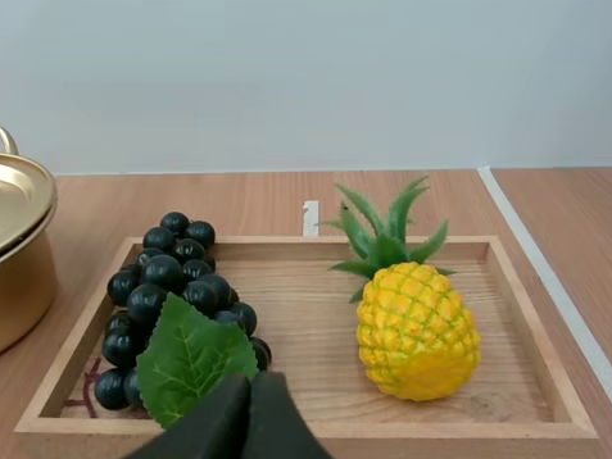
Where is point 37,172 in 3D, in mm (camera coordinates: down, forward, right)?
(-37, 330, -177)

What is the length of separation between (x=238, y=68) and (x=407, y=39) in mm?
145

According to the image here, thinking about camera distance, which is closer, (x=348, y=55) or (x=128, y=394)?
(x=128, y=394)

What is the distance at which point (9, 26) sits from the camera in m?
0.421

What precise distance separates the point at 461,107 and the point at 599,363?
25.7 cm

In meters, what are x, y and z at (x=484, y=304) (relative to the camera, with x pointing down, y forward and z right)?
(0.047, 0.305, 0.111)

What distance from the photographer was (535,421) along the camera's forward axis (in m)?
0.233

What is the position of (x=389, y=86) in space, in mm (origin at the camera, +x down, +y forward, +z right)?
(-124, 441, 73)

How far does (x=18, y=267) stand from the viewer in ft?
0.914

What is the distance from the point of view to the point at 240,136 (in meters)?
0.470

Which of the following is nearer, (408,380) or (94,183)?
(408,380)

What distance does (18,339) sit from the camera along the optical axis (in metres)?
0.298

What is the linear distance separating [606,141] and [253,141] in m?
0.329

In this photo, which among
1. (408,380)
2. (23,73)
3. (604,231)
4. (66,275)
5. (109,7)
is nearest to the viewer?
(408,380)

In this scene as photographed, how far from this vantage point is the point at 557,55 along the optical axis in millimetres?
423

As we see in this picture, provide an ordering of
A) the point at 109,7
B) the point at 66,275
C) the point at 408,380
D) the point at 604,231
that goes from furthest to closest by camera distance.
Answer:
the point at 109,7
the point at 604,231
the point at 66,275
the point at 408,380

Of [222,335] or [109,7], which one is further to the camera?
[109,7]

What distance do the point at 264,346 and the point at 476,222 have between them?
223 mm

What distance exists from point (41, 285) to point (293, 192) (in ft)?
0.727

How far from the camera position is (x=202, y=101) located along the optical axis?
1.488 feet

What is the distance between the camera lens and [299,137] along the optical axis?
18.47 inches

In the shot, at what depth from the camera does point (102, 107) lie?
1.503ft

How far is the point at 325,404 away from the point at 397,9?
0.316 meters
